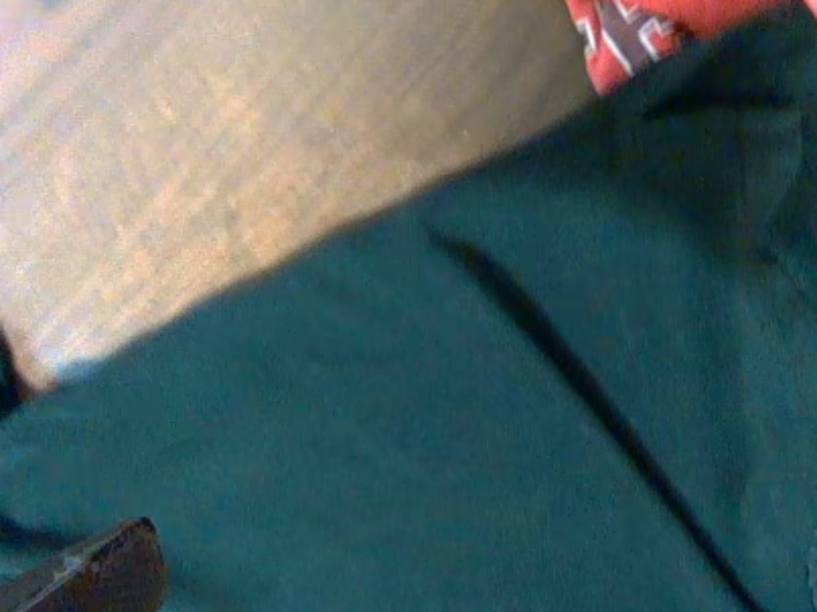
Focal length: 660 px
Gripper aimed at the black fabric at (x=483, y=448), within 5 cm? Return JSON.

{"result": false}

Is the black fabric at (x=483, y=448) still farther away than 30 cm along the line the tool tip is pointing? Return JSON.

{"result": false}

